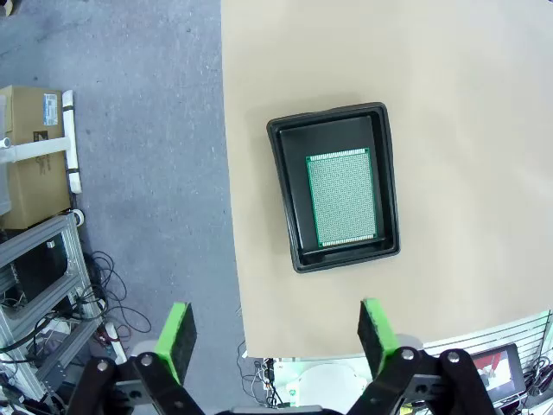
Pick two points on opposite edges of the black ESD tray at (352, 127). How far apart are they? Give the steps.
Physical span ≈ 13.3 cm
Edges: (282, 196), (393, 176)
Span in pixels = √((393 - 282)² + (196 - 176)²) = 113 px
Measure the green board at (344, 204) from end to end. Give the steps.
Physical span ≈ 11.9 cm
Edges: (337, 152), (350, 242)
Span in pixels = √((350 - 337)² + (242 - 152)²) = 91 px
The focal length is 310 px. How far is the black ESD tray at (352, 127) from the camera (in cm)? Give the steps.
Distance = focal length × physical span / span in pixels = 310 × 13.3 / 113 = 36.5 cm
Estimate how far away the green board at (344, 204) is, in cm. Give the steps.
Distance = focal length × physical span / span in pixels = 310 × 11.9 / 91 = 40.5 cm
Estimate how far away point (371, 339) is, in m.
0.111
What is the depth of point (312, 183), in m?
0.382
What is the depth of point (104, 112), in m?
1.212
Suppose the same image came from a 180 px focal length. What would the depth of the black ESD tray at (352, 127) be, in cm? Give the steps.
Distance = focal length × physical span / span in pixels = 180 × 13.3 / 113 = 21.2 cm
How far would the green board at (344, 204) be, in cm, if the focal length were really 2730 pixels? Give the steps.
Distance = focal length × physical span / span in pixels = 2730 × 11.9 / 91 = 357.0 cm
